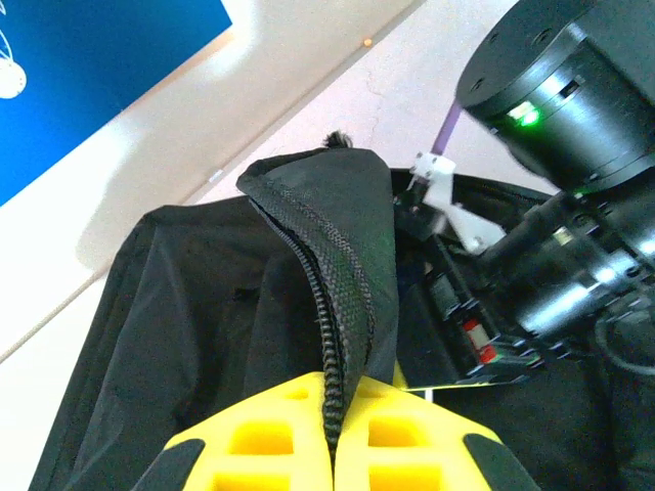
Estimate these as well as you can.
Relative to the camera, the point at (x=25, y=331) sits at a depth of 50.4 cm.
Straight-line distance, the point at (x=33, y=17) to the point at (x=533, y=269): 45.8 cm.
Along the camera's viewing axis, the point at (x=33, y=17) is 36.2 cm out.
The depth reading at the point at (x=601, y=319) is 17.2 cm.
